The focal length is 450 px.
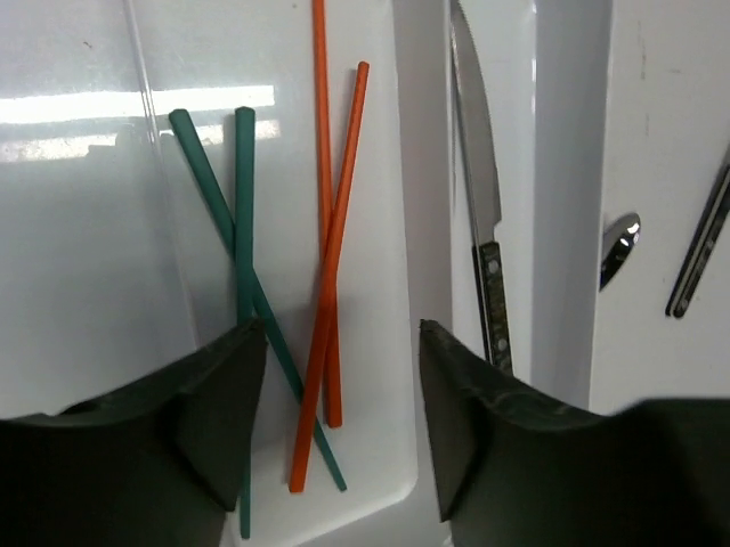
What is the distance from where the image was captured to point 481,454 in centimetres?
7.1

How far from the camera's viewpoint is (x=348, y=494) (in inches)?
9.02

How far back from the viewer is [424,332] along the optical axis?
134 millimetres

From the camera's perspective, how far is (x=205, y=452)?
0.093 m

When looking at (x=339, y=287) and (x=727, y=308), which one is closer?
(x=339, y=287)

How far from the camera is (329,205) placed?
18.6cm

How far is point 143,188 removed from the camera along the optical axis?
0.519 feet

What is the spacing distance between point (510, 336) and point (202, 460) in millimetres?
203

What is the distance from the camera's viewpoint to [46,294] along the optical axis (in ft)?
0.501

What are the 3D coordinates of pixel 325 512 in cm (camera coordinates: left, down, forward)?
(1.6, 11.9, 22.5)

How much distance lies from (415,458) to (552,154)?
177 mm

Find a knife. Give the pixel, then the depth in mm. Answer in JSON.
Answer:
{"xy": [485, 194], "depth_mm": 223}

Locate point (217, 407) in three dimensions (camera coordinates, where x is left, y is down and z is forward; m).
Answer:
(0.031, 0.029, 0.100)

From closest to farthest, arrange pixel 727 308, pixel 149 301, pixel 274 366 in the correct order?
1. pixel 149 301
2. pixel 274 366
3. pixel 727 308

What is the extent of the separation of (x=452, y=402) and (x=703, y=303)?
0.353 meters

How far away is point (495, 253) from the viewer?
0.753ft

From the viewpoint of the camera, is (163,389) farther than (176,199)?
No

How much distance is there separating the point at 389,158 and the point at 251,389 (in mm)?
117
